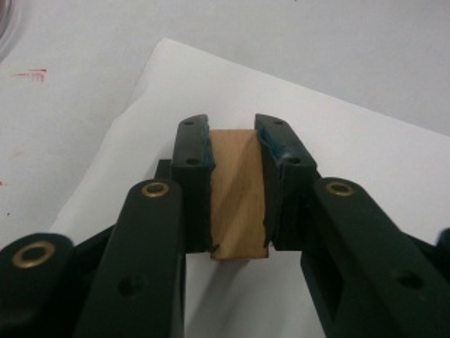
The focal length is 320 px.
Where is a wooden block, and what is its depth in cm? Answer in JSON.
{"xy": [237, 182], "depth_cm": 9.2}
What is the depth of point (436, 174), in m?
0.112
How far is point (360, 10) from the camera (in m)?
0.135
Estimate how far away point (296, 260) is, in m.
0.100
